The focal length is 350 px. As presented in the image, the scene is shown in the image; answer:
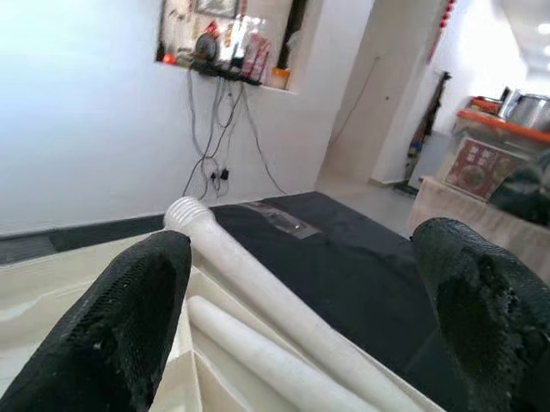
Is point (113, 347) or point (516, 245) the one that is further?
point (516, 245)

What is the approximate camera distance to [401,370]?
336 millimetres

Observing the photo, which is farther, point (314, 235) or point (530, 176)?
point (530, 176)

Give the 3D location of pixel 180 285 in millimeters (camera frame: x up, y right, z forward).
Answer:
(-21, -24, 90)

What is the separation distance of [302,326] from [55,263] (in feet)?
0.75

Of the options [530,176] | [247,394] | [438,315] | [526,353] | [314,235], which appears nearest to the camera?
[526,353]

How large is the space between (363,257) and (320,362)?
299 mm

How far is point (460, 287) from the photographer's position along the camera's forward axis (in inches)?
2.99

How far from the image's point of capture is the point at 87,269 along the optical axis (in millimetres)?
326

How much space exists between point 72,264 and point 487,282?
34.5cm

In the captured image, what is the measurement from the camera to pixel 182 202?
0.38 metres

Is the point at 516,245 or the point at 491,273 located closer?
the point at 491,273

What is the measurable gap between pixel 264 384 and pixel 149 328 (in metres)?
0.20

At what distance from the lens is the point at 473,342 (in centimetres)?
7.2

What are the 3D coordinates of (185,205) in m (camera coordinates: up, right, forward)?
(-0.003, -0.096, 0.378)

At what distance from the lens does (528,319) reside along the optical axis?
0.06 m

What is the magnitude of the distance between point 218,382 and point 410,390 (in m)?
0.16

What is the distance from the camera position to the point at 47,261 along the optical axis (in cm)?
31.3

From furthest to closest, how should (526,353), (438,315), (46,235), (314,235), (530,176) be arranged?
1. (530,176)
2. (314,235)
3. (46,235)
4. (438,315)
5. (526,353)

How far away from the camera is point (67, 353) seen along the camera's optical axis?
58mm

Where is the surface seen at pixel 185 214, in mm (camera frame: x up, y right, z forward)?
(-12, -94, 371)

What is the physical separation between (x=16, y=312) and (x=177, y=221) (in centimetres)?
15.2

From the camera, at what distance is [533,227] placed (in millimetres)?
1154
